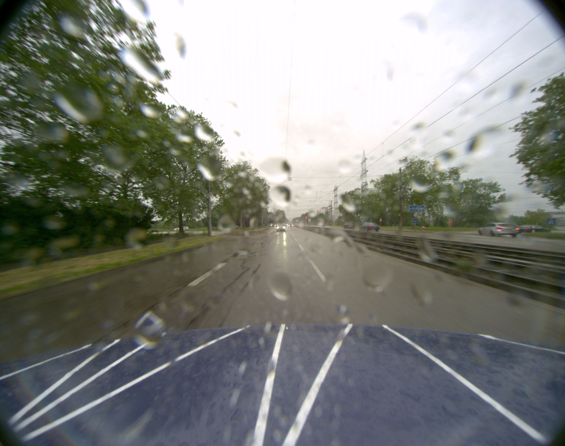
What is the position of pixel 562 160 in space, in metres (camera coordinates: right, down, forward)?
(22.93, -5.34, 16.31)

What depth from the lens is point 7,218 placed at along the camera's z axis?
10.3 m

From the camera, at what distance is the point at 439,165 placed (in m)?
37.6

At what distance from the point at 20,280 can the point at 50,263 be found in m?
4.27

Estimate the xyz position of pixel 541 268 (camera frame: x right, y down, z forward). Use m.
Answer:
(8.52, 1.43, 6.54)

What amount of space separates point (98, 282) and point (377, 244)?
1539 cm

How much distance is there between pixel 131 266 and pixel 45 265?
473cm

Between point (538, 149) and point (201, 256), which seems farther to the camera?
point (538, 149)

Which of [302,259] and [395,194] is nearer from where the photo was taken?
[302,259]

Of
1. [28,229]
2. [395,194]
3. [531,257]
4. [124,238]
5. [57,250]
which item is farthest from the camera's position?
[395,194]

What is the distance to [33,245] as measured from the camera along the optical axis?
11.3m

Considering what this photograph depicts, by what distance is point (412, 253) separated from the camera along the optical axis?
10284 millimetres

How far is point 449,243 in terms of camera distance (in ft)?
43.1

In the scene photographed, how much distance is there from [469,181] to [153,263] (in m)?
79.8

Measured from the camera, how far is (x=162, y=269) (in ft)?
25.7

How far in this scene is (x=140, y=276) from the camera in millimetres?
6765

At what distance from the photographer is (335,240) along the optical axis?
56.2ft

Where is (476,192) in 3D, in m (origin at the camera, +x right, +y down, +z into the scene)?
(53.21, -9.09, 54.62)

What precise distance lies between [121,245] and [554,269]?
84.3 feet

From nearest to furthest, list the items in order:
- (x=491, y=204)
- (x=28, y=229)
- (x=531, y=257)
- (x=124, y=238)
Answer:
(x=531, y=257), (x=28, y=229), (x=124, y=238), (x=491, y=204)

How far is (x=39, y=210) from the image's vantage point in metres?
12.3

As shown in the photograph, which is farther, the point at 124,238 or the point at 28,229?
the point at 124,238

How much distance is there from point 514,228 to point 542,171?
7405mm
